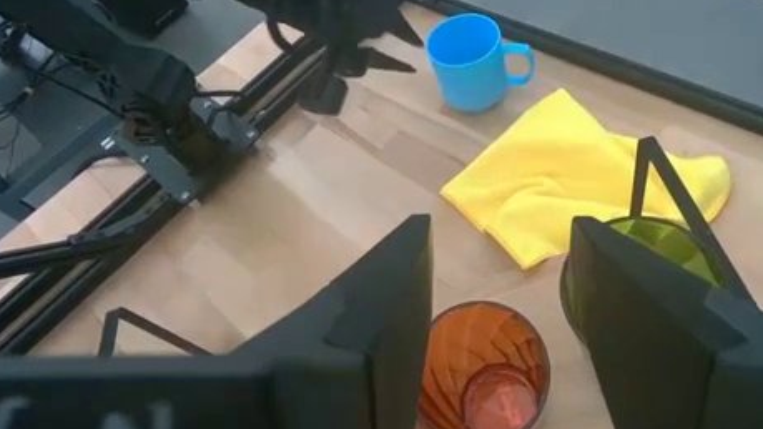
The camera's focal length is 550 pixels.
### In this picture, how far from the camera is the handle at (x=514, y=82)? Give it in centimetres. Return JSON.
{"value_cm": 68.7}

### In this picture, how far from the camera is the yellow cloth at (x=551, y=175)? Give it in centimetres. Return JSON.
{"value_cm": 57.3}

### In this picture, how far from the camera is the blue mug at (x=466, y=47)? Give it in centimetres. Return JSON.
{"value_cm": 66.2}

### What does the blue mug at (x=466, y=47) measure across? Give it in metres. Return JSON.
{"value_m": 0.088}

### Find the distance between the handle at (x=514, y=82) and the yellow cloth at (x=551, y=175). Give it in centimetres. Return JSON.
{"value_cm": 16.2}

